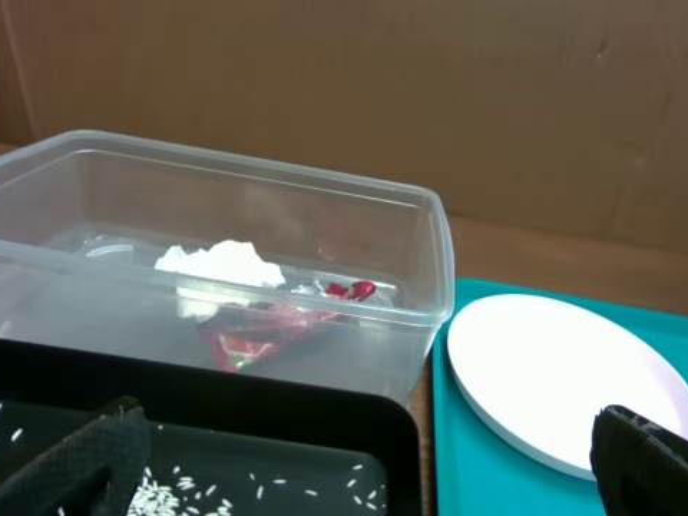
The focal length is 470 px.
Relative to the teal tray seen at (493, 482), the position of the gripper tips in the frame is higher.
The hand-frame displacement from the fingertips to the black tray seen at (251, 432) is 7.2 centimetres left, 14.2 centimetres down and 13.2 centimetres forward.
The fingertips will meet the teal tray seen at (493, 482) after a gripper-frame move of 7.3 centimetres right, 17.1 centimetres down and 12.1 centimetres forward.
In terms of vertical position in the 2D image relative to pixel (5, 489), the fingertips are further up.
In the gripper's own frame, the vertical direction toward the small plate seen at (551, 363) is down.
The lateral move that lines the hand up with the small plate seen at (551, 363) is 14.5 centimetres right.
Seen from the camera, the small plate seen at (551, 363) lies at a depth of 37.6 centimetres.
